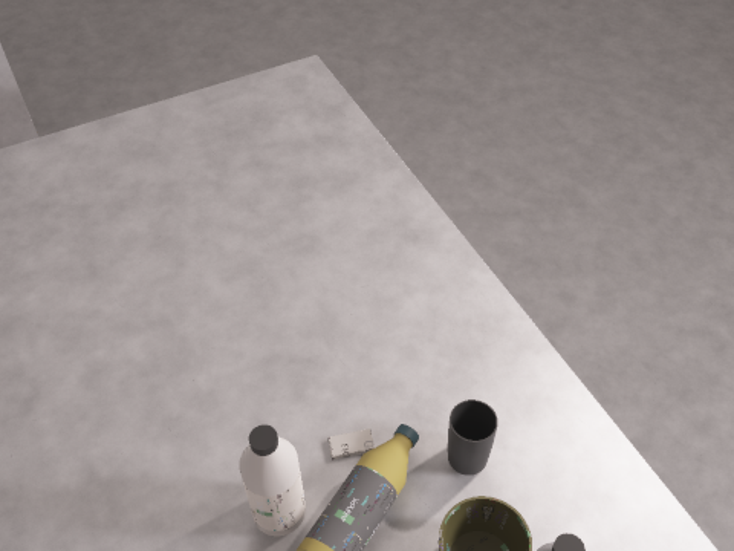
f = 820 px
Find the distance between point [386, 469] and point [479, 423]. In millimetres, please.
137
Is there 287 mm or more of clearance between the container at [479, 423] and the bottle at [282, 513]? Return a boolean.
false
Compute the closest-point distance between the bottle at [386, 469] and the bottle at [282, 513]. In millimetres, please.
24
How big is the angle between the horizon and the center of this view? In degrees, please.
50
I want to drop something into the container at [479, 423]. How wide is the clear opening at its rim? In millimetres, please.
54
